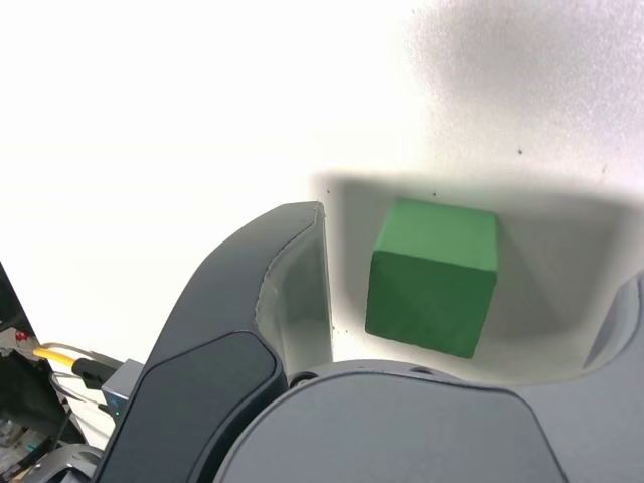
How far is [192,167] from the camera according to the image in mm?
190

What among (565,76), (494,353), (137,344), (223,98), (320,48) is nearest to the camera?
(565,76)

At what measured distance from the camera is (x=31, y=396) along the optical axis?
4.377 ft

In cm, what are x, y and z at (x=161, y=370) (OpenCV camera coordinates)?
(-2.8, 2.3, 6.9)

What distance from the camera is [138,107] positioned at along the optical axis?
0.597 feet

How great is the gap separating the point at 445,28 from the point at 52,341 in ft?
1.25

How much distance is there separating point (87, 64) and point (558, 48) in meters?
0.19

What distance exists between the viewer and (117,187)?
215 mm

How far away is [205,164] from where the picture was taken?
0.610ft

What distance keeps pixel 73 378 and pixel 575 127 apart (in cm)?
38.9

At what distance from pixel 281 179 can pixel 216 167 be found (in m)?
0.03

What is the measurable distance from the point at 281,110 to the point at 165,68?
0.06 metres

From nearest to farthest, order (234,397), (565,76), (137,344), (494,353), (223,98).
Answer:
1. (234,397)
2. (565,76)
3. (223,98)
4. (494,353)
5. (137,344)

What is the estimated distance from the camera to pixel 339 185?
16.8 cm

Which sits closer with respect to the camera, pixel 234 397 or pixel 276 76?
pixel 234 397

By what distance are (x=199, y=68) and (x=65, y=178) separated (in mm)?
122

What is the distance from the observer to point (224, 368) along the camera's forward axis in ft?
0.22

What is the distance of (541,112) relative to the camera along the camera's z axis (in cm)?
12.8

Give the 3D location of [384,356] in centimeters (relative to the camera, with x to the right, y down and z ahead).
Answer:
(3.6, 6.2, 21.2)

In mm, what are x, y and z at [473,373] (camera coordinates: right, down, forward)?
(78, 67, 198)

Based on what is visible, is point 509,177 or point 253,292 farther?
point 509,177

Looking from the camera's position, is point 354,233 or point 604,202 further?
point 354,233

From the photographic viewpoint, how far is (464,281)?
0.12 meters
